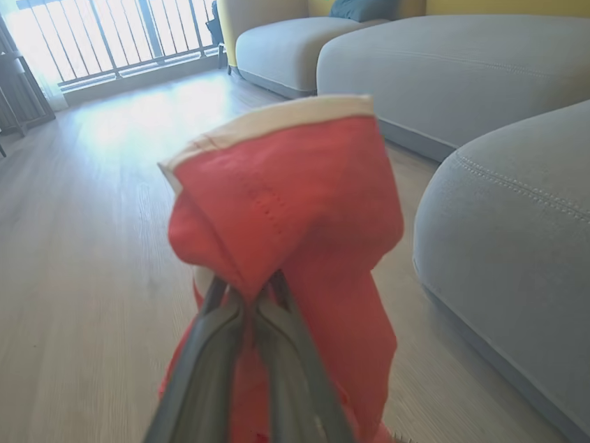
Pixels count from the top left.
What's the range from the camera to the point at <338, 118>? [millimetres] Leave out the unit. 110
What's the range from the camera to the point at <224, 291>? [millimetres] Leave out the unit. 89
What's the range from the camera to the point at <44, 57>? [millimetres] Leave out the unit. 2597
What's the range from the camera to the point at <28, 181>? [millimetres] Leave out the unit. 1563
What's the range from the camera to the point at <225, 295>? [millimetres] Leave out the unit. 88
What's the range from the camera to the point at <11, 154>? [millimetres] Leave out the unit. 1987
